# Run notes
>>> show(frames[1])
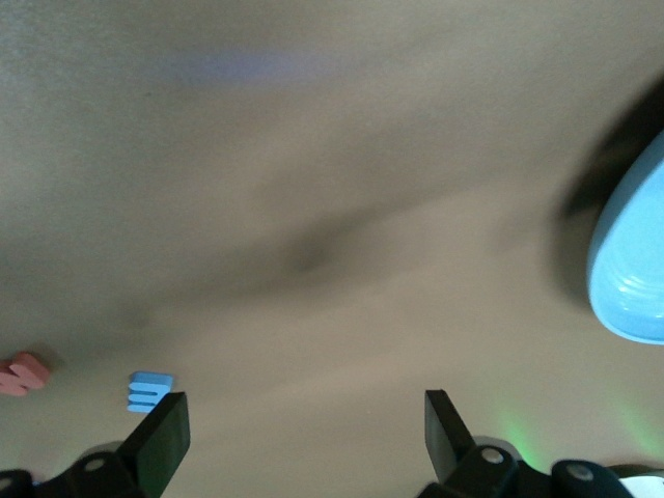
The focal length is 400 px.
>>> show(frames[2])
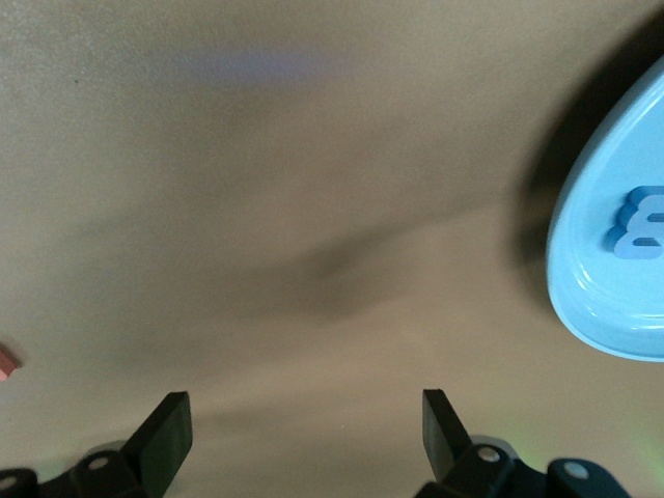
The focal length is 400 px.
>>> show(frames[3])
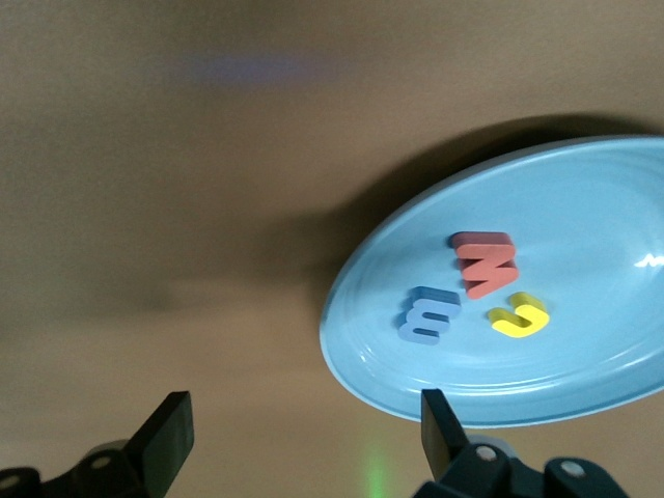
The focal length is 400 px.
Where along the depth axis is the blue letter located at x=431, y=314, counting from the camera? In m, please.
0.202
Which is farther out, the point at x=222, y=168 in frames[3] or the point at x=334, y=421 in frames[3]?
point at x=334, y=421 in frames[3]
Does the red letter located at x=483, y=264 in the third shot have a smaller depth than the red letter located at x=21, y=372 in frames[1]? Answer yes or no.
Yes
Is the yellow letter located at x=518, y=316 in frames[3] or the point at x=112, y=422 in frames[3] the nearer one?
yellow letter located at x=518, y=316 in frames[3]
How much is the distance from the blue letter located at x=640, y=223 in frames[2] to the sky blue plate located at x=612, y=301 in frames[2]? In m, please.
0.051
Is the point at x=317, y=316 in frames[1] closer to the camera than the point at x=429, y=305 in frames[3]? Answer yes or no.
No
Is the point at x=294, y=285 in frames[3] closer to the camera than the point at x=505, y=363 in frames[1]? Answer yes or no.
Yes
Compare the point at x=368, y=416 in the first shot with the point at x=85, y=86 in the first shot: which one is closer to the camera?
point at x=85, y=86 in the first shot
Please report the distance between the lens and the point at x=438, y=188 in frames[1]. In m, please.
0.178
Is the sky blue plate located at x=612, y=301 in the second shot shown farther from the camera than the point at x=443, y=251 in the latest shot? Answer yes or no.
Yes
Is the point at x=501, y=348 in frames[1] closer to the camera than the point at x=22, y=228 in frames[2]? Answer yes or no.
No
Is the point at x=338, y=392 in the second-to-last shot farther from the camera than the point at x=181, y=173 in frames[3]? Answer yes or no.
Yes
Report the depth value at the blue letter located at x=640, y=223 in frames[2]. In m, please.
0.178
